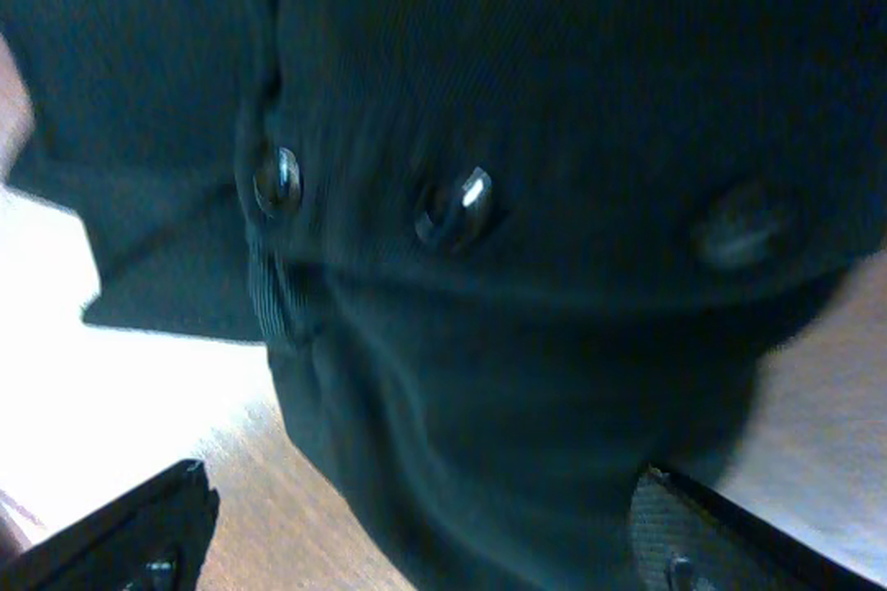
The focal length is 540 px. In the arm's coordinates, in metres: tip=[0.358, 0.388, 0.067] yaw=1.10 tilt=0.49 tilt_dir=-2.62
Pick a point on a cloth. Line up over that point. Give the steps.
Cloth: at (570, 204)
Where the gripper would land: (492, 406)
Offset right in the image ≈ 0.017 m
Offset up in the image ≈ 0.050 m
Image right, in the arm's axes = (cos(yaw), sin(yaw)) = (cos(1.10), sin(1.10)) = (0.454, 0.891)
Image up, in the arm's axes = (-sin(yaw), cos(yaw)) = (-0.891, 0.454)
Move = offset right × image right + offset up × image up = 0.017 × (0.454, 0.891) + 0.050 × (-0.891, 0.454) = (-0.037, 0.038) m
Goal = tip + move = (0.358, 0.388) + (-0.037, 0.038) = (0.321, 0.426) m
Distance to move = √((-0.037)² + 0.038²) = 0.053 m
Lined up already (within 0.02 m)? 0.053 ≥ 0.02, so no
